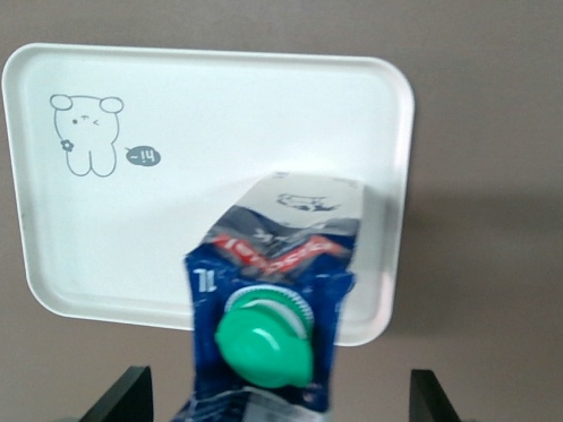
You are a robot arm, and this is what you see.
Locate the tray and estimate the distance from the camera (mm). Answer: (211,152), 340 millimeters
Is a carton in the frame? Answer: Yes
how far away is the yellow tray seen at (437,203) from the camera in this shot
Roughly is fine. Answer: Not found
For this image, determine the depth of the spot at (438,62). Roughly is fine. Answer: ~300 millimeters
